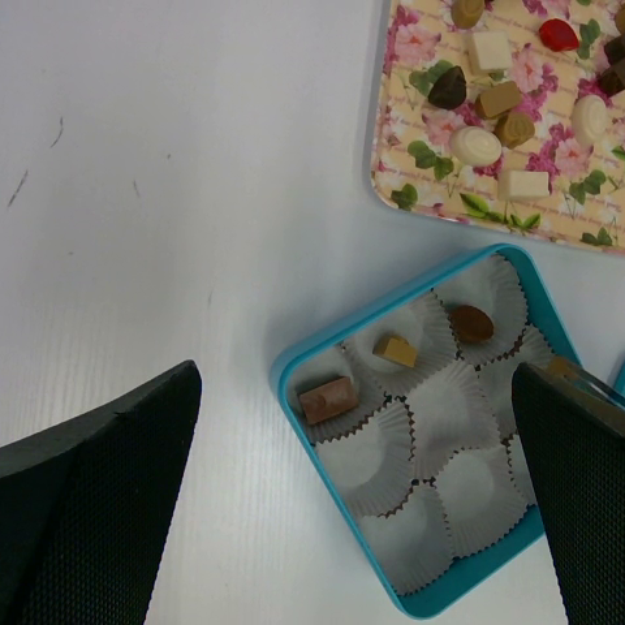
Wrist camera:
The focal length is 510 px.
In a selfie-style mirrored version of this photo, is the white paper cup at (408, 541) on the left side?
Yes

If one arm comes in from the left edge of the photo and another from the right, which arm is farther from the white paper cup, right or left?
Left

